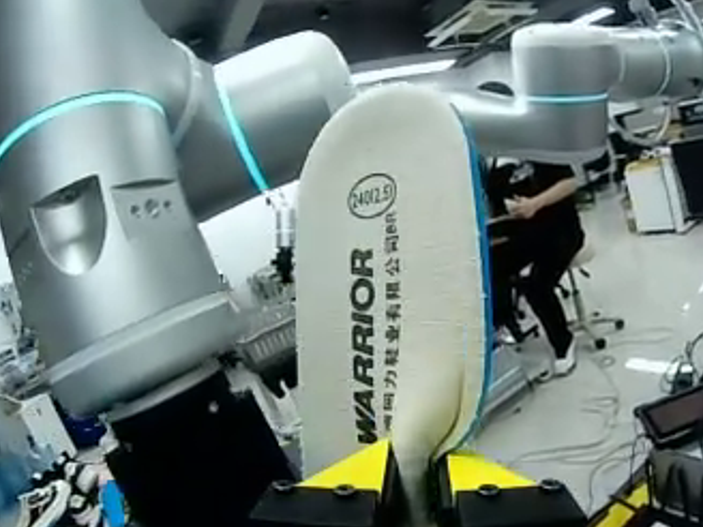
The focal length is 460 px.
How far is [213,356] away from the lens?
0.185m

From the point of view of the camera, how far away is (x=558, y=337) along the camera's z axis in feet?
6.785

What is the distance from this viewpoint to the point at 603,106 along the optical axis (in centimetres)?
48.2

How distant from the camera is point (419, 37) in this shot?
192.96 inches

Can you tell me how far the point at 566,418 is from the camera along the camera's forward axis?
1.644 metres

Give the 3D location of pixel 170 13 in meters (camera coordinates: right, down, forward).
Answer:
(-1.723, -2.247, 3.447)

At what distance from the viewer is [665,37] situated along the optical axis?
0.544 metres

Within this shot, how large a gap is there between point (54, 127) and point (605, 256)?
388.6 cm

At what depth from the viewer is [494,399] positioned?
6.006ft

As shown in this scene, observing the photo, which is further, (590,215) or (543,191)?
(590,215)

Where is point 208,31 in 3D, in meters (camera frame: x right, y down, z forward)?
(-1.492, -2.300, 3.958)

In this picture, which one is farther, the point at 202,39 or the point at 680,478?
the point at 202,39

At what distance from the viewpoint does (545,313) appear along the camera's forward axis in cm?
208.5

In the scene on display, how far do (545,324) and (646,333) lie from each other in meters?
0.581

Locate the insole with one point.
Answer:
(384, 281)

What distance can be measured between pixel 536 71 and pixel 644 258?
3198 mm

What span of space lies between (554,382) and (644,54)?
1.768 metres

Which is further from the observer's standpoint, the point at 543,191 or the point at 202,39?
the point at 202,39
